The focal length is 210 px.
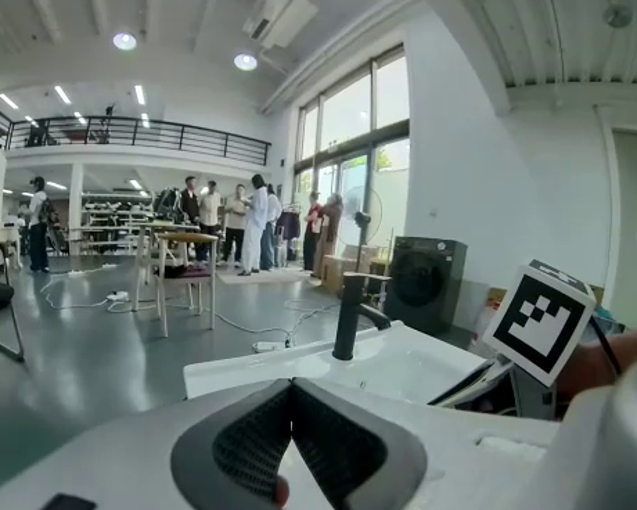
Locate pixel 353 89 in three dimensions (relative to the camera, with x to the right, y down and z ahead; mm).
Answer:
(804, -3425, 3786)

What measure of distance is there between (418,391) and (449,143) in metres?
2.79

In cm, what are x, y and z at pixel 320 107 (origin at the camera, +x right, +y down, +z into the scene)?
(12.5, -352.6, 451.2)

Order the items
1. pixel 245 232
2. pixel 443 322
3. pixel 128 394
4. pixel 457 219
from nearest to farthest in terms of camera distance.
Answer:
pixel 128 394
pixel 443 322
pixel 457 219
pixel 245 232

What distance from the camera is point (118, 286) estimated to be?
1.82 metres

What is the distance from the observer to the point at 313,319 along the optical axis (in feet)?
6.03

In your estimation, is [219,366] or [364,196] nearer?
[219,366]

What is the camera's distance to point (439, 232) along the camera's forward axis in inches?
93.33

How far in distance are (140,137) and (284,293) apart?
5.46 meters

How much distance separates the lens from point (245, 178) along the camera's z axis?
541.4 centimetres

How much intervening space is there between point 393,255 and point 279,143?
5.01m

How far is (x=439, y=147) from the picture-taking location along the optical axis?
231.9 cm

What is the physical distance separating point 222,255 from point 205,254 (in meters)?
0.36

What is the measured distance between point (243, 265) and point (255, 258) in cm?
24.8

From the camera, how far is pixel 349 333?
1.316 ft

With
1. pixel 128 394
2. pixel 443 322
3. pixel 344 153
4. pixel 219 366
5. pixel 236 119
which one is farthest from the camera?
pixel 236 119

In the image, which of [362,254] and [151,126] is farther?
[151,126]

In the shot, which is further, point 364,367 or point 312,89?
point 312,89

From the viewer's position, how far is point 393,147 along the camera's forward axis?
10.412 ft

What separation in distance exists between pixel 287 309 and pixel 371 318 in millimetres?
1724

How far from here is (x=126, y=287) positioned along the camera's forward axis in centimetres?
183.9

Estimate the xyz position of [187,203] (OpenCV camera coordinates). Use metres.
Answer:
(-2.469, -1.042, 3.506)

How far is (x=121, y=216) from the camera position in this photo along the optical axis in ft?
13.35
